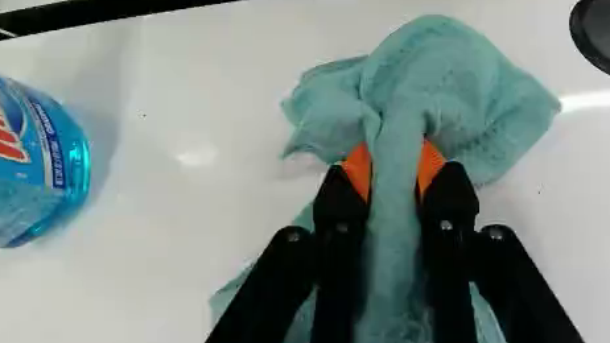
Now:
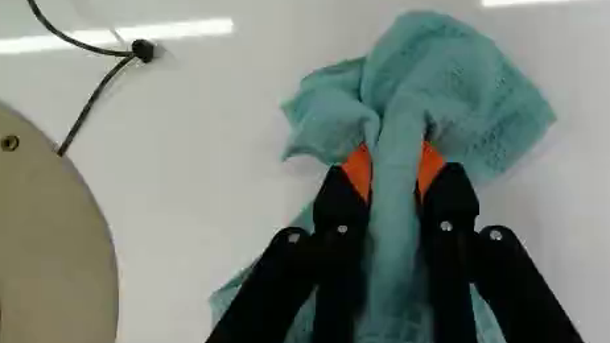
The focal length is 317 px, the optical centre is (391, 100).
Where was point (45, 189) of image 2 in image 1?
out of view
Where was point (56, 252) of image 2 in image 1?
out of view
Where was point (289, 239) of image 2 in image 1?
on the gripper
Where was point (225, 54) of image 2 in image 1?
out of view
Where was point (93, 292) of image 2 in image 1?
out of view
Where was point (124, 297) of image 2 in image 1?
out of view
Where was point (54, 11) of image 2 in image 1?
out of view
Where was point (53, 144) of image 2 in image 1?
out of view
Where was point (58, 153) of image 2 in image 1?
out of view
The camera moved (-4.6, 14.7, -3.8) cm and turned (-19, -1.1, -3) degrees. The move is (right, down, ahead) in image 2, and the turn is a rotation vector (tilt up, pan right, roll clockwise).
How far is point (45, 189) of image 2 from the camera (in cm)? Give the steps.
Same point in image 1: out of view, so can't triangulate
Estimated depth ≈ 21.8 cm
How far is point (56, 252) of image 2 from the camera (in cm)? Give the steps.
Same point in image 1: out of view, so can't triangulate
Estimated depth ≈ 21.1 cm
